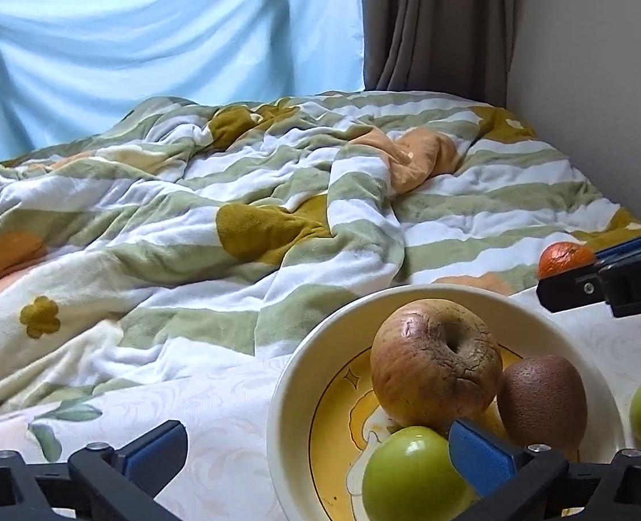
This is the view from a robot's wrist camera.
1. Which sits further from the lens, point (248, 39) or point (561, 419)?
point (248, 39)
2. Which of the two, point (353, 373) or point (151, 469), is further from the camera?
point (353, 373)
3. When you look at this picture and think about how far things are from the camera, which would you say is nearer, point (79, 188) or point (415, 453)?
point (415, 453)
